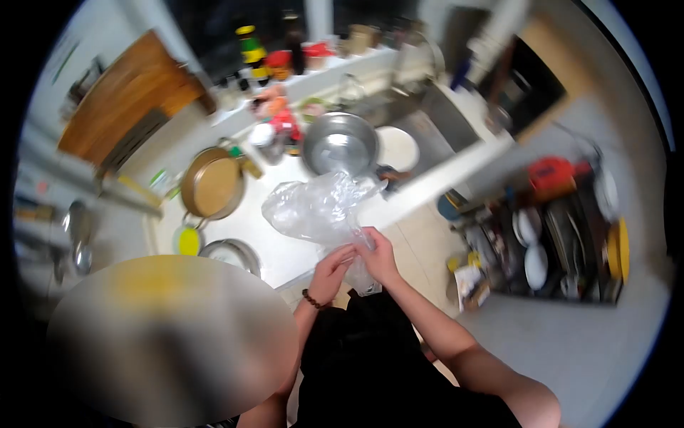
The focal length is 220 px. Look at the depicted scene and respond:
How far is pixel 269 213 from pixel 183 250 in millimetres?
510

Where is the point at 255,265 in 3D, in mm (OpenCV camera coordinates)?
(-314, 193, 687)

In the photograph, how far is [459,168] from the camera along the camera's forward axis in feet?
2.708

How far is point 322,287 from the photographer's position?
41.2 centimetres

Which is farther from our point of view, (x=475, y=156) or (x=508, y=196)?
(x=508, y=196)

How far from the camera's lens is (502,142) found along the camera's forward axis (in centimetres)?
81.9

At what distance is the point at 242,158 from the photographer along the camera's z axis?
70.9 cm

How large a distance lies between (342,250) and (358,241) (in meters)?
0.043

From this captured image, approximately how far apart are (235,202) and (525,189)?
127.2 cm

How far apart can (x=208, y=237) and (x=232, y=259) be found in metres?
0.177

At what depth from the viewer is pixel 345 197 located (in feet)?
1.353

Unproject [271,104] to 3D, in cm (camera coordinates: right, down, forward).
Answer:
(-26.8, -36.7, 67.2)

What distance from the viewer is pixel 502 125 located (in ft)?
2.679

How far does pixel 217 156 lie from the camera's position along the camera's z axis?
764 mm

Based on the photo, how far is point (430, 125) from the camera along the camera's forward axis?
1.089m

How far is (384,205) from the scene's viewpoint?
2.537ft

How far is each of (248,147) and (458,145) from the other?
97.3 centimetres

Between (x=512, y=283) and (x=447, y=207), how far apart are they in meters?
0.753

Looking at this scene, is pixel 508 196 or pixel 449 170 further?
pixel 508 196

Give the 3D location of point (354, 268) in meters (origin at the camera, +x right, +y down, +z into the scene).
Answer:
(0.015, 0.136, 0.490)
